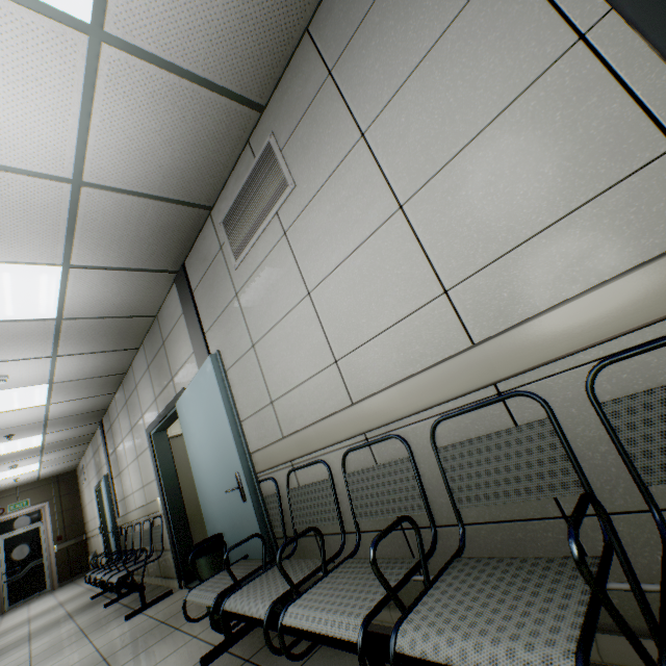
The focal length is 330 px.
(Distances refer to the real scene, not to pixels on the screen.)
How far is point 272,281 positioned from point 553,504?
2.04 m

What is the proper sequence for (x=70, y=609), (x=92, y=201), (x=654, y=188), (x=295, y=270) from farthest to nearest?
1. (x=70, y=609)
2. (x=92, y=201)
3. (x=295, y=270)
4. (x=654, y=188)

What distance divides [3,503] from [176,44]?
46.6ft

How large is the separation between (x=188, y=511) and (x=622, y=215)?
5.66 metres

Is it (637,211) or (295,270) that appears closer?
(637,211)

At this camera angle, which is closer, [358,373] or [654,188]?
[654,188]

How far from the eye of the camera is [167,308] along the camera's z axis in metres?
4.08

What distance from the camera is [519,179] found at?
1.27 metres

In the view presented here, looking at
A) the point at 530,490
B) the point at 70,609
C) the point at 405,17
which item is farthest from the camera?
the point at 70,609

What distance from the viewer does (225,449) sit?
2.77 m

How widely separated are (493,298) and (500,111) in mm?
722

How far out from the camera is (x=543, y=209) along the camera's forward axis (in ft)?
4.00

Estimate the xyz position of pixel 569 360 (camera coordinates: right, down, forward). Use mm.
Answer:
(850, 99, 1196)

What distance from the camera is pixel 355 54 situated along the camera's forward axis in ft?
5.82

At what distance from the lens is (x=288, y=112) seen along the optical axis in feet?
7.19

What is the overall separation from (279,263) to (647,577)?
7.59ft

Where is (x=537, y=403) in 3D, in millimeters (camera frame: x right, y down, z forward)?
(786, 270, 1279)

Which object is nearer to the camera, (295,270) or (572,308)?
(572,308)

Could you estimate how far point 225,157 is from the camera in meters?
2.59

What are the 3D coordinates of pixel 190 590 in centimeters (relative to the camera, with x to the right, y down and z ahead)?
(-99, 180, 233)

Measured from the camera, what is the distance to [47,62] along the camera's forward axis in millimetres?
1703

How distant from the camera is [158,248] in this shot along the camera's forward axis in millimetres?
3217

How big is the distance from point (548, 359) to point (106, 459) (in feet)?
29.3
